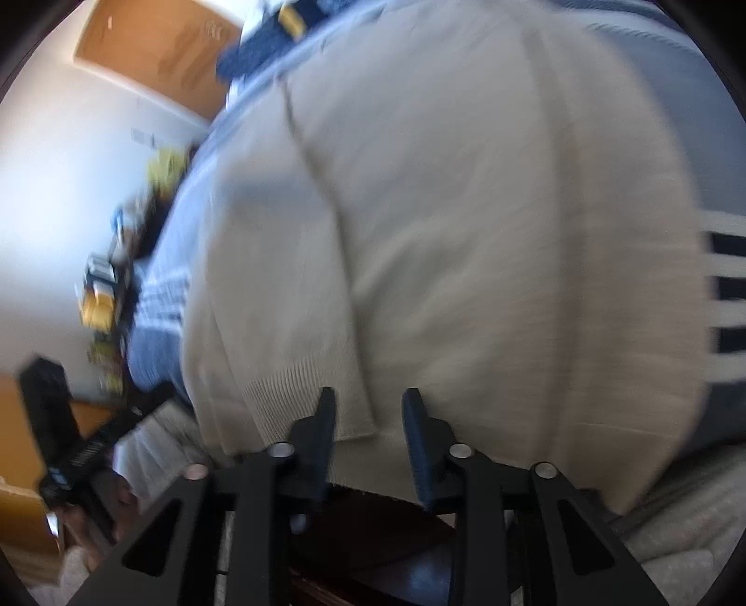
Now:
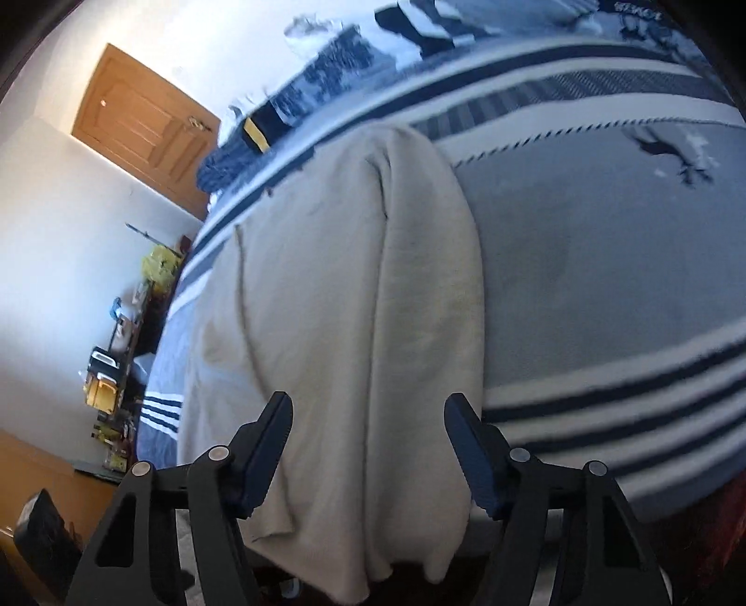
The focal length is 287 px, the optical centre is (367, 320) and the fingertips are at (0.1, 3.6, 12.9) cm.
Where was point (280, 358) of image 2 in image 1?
[359, 153]
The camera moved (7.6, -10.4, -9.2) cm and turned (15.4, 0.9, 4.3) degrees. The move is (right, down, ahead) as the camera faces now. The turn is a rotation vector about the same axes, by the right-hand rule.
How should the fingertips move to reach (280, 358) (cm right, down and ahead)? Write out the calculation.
In image 1: (359, 153)
Lens distortion: too large to triangulate
Depth by eye ~ 28.9 cm
Right of the camera ~ -9.1 cm
Down from the camera ~ 4.0 cm
Offset = (right, down, depth) - fingertips = (-9.1, 4.0, 28.9) - (0.1, 3.6, 12.9) = (-9.2, 0.4, 16.0) cm
Between the fingers? no
